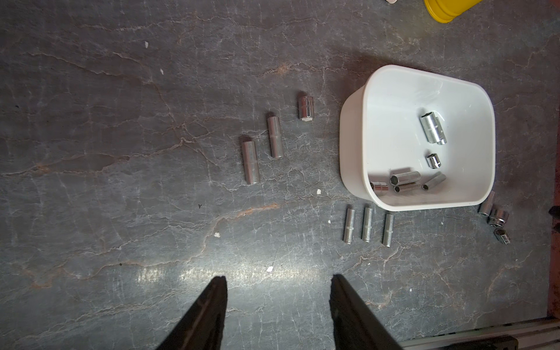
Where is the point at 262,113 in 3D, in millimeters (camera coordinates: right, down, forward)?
(-19, -72, 251)

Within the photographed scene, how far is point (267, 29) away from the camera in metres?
0.25

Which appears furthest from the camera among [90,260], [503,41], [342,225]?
[503,41]

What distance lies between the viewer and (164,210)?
21.6 cm

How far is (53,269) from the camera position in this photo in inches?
7.33

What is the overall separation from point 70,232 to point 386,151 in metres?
0.40

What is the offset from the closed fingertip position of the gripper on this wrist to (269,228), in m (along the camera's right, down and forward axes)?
(-0.011, 0.016, 0.158)

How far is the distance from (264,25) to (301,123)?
0.13 metres

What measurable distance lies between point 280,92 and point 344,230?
8.05 inches

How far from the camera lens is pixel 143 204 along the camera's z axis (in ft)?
0.69

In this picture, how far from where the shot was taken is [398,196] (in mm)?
318

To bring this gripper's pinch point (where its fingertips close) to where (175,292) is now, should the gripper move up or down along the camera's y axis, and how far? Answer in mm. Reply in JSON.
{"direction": "down", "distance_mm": 73}

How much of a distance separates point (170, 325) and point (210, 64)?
11.06 inches

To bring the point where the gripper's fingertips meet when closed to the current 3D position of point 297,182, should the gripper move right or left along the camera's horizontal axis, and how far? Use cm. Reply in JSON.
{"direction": "right", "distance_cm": 2.6}

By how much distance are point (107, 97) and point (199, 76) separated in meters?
0.09

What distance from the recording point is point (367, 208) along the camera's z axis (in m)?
0.30

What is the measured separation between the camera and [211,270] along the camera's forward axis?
0.756 feet

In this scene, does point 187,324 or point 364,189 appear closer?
point 187,324

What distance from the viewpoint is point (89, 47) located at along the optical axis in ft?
0.64

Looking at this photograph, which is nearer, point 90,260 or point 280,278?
point 90,260

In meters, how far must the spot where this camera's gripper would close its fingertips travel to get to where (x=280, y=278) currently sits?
0.18

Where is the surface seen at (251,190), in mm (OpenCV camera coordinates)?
(-32, 20, 247)

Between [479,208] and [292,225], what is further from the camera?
[479,208]

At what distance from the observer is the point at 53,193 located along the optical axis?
7.35 inches

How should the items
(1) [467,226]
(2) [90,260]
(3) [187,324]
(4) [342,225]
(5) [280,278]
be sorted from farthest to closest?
(1) [467,226] → (4) [342,225] → (5) [280,278] → (2) [90,260] → (3) [187,324]

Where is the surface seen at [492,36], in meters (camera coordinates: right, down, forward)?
(0.441, -0.263, 0.402)

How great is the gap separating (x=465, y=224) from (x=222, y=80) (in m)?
0.49
